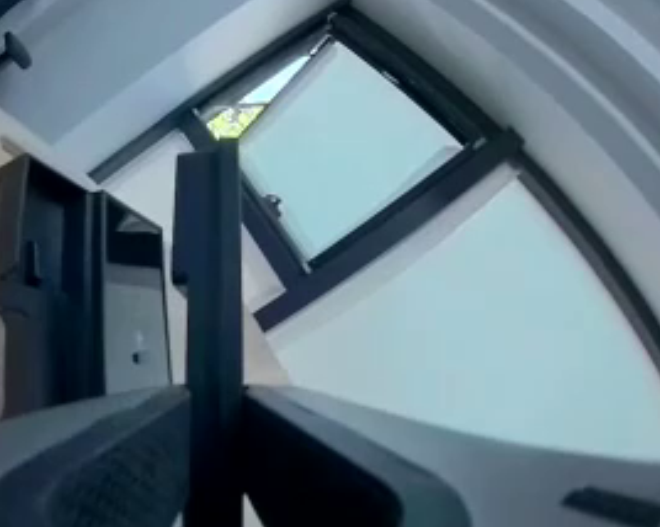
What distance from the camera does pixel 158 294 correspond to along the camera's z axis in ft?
0.66

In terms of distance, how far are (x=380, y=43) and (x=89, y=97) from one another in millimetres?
1140

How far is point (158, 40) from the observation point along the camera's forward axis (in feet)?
3.59

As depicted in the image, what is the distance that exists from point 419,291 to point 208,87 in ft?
3.56

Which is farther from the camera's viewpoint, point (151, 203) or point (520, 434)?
point (151, 203)

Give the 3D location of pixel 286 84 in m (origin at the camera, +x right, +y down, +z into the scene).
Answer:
(-0.160, -0.787, 1.533)

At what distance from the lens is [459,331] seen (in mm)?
1205

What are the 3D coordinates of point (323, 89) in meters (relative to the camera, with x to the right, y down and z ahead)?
(0.002, -0.743, 1.524)

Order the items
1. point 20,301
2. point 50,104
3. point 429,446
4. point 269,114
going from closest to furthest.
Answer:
point 429,446, point 20,301, point 50,104, point 269,114

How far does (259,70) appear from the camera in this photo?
1.36 metres

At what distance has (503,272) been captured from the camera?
122.6 cm

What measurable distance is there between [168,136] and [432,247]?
1071 millimetres

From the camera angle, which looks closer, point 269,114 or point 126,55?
point 126,55

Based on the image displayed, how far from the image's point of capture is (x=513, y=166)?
4.076ft

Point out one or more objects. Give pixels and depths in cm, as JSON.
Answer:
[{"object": "handset", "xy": [205, 392], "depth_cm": 9.8}]

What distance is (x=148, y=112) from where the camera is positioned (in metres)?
1.21

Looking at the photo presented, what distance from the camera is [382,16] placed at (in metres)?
1.31

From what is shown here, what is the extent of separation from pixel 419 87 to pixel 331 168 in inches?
17.90
